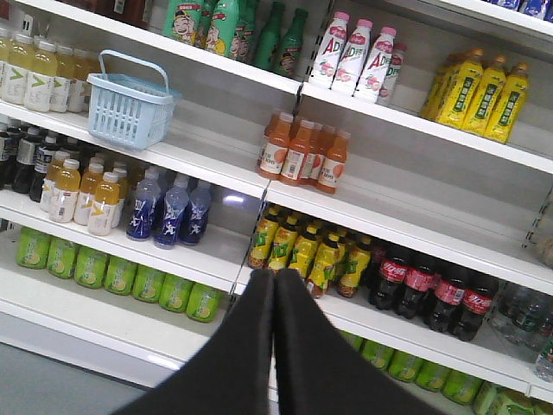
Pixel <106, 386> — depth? 1250 mm.
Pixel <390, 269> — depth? 1315 mm.
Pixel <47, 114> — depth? 1180 mm.
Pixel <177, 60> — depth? 1427 mm.
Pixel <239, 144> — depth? 1474 mm.
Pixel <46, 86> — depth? 1152 mm.
